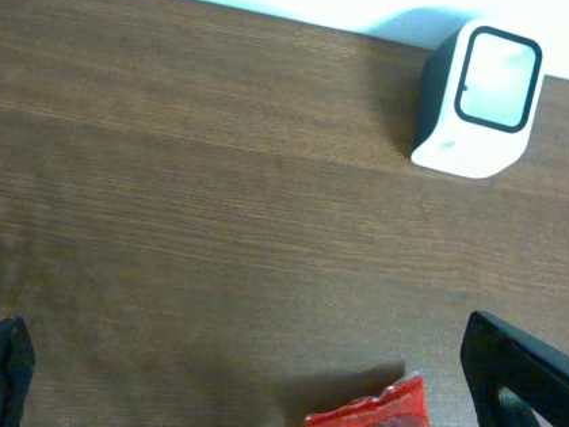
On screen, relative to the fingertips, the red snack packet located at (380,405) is lower.
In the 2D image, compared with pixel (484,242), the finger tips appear lower.
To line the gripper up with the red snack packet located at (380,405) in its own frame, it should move 11 cm right and 25 cm down.
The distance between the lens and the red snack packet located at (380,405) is 36 cm.
